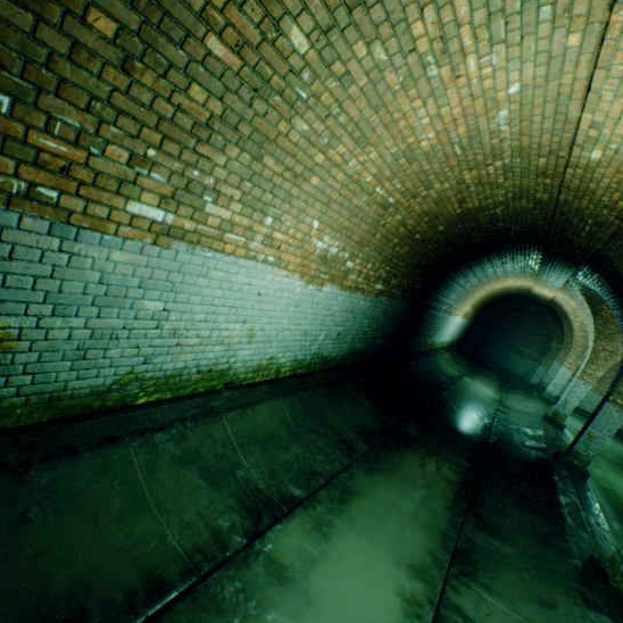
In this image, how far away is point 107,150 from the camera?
2148 millimetres

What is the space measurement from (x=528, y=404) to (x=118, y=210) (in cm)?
1772

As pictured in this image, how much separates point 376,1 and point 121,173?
1.92 metres

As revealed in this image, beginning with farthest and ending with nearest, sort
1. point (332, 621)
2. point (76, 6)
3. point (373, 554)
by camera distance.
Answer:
point (373, 554)
point (332, 621)
point (76, 6)

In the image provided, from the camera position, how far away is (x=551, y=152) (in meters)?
4.39

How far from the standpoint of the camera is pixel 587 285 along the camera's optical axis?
36.2ft

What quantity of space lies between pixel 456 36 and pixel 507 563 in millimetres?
5765

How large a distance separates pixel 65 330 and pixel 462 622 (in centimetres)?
446

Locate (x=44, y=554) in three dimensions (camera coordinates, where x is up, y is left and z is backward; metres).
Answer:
(-1.64, 1.81, -2.30)

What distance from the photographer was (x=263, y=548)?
3.40 meters

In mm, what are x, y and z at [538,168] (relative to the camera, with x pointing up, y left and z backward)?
(1799, -2860, -4864)

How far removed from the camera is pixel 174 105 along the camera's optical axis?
89.8 inches

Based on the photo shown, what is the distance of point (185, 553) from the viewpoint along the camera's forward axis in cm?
285

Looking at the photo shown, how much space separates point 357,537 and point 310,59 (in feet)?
15.3

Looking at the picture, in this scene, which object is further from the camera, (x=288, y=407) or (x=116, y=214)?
(x=288, y=407)

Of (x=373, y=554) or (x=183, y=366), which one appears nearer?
(x=183, y=366)

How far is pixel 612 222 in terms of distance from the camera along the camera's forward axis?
5.37 m

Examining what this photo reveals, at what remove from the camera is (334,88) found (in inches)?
114

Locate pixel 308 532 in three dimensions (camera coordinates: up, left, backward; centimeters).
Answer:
(-241, 4, -386)

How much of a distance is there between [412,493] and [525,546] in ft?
5.32

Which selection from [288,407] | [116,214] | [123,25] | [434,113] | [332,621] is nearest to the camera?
[123,25]

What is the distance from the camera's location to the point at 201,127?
250cm

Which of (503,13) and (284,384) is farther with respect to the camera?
(284,384)
